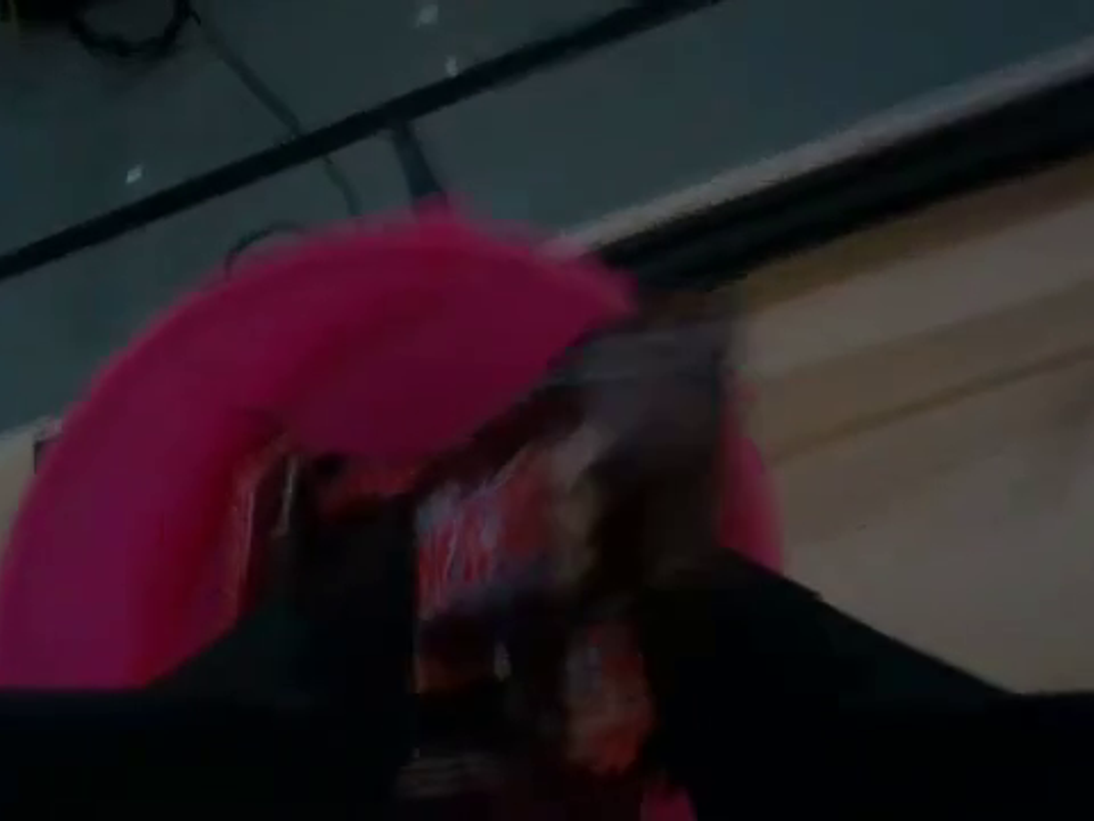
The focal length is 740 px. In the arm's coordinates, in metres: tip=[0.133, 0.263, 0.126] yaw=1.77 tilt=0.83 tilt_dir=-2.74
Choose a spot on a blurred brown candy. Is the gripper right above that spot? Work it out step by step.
Blurred brown candy: at (625, 457)
Spot straight below the gripper: (529, 546)
Offset right in the picture ≈ 0.016 m
Offset up in the picture ≈ 0.006 m
Picture right, in the arm's axes = (cos(yaw), sin(yaw)) = (cos(1.77), sin(1.77)) = (-0.198, 0.980)
Picture up, in the arm's axes = (-sin(yaw), cos(yaw)) = (-0.980, -0.198)
Move = offset right × picture right + offset up × picture up = 0.016 × (-0.198, 0.980) + 0.006 × (-0.980, -0.198) = (-0.009, 0.014) m
Target = tip + move = (0.133, 0.263) + (-0.009, 0.014) = (0.124, 0.277) m
Distance to move = √((-0.009)² + 0.014²) = 0.017 m
Lined up (within 0.02 m)? 0.017 < 0.02, so yes
